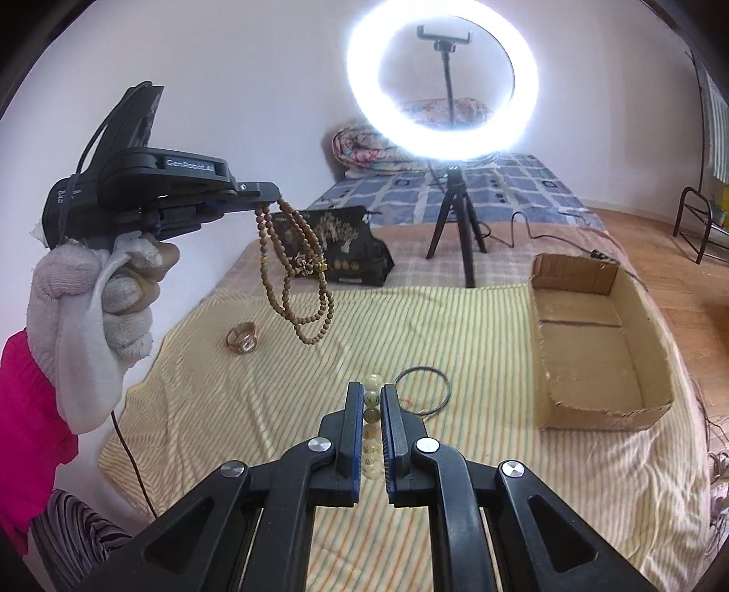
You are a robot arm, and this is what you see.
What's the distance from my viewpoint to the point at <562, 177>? 1.233 metres.
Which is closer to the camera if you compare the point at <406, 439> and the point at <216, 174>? The point at <406, 439>.
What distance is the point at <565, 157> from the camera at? 1.139 metres.
